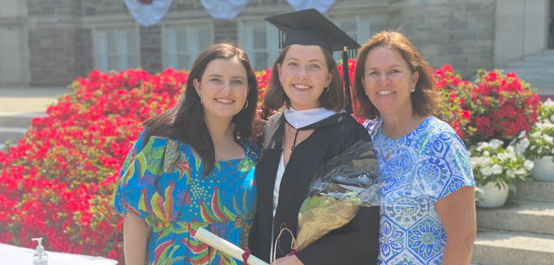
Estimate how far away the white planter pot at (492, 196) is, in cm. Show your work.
Edges: (476, 199), (507, 199)
Actual span ≈ 25.3 cm
Apparent span = 507 - 476 = 31 px
Focal length ≈ 530 px
Depth = focal length × actual span / apparent span = 530 × 25.3 / 31 = 432.5 cm
